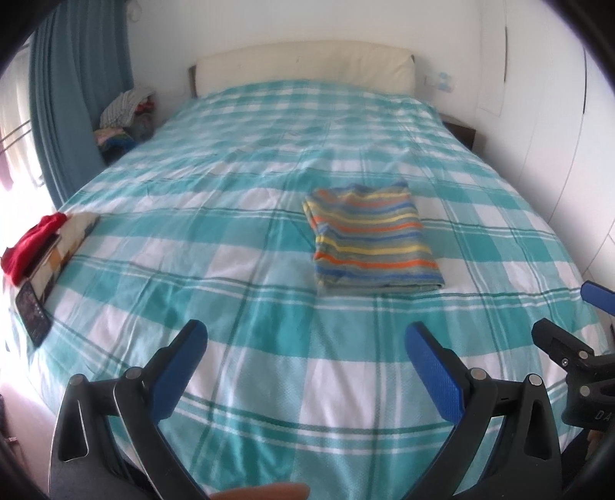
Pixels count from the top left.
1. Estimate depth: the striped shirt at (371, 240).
around 37.2 cm
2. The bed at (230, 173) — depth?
around 59.5 cm
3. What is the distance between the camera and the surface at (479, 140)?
around 143.2 cm
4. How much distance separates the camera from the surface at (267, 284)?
around 33.0 cm
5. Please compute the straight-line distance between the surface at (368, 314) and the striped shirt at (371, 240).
around 13.5 cm
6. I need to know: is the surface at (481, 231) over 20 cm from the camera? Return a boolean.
true
